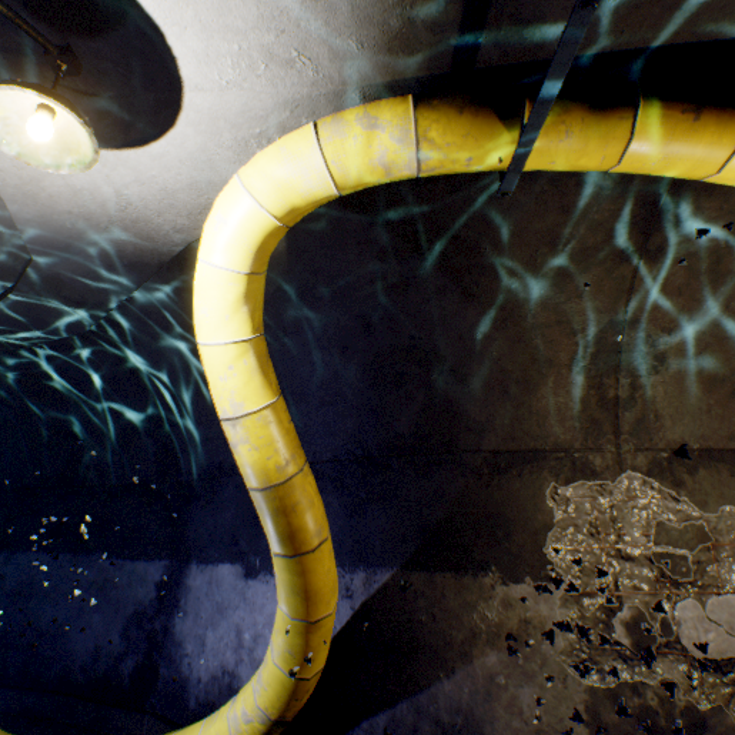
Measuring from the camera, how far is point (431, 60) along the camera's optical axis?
2.16 metres

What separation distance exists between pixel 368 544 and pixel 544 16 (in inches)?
146

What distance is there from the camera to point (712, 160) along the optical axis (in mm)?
2236

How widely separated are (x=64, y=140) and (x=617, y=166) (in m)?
2.74

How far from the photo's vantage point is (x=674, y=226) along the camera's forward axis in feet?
10.9

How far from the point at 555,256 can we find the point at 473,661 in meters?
3.02

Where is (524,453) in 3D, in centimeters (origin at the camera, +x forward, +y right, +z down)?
(385, 126, 68)

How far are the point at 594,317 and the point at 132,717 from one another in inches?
254

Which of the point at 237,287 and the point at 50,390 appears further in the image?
the point at 50,390

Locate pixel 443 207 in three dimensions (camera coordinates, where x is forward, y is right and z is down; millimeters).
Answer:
(3182, 523, -1135)

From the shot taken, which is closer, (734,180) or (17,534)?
(734,180)

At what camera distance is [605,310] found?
3665mm

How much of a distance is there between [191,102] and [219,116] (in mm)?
153

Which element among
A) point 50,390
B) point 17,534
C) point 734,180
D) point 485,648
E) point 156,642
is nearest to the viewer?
point 734,180

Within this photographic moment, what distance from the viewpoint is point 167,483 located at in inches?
240

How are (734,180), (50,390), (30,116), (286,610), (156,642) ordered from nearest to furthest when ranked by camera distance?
(30,116) → (734,180) → (286,610) → (156,642) → (50,390)

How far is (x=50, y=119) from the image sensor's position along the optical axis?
1.90m

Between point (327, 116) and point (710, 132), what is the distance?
1.86m

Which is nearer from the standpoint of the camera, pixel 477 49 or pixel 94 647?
pixel 477 49

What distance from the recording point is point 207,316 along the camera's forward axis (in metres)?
2.66

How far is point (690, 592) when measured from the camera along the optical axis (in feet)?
12.0

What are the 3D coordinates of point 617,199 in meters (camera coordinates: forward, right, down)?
(3.15, 1.69, -1.16)

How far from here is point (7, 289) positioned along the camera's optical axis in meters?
4.30
